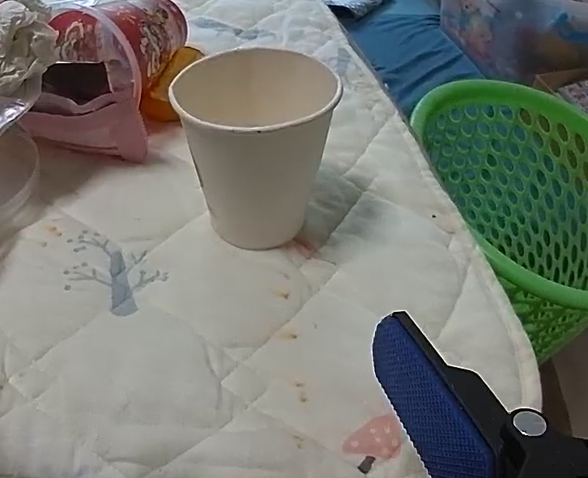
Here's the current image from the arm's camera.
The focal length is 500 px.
Looking at this photo, what's the depth of the spot at column 134, row 399?
[A] 10 cm
[B] 2 cm
[C] 5 cm
[D] 19 cm
-> [D] 19 cm
Tell me: the spot at column 199, row 307 or the spot at column 360, row 235, which is nearer the camera?
[A] the spot at column 199, row 307
[B] the spot at column 360, row 235
-> [A] the spot at column 199, row 307
Please tell me the depth of the spot at column 434, row 292 as seen from the camera.
[A] 12 cm
[B] 25 cm
-> [B] 25 cm
So is the spot at column 510, row 105 further from the camera than 20 cm, would you say?
[A] No
[B] Yes
-> [B] Yes
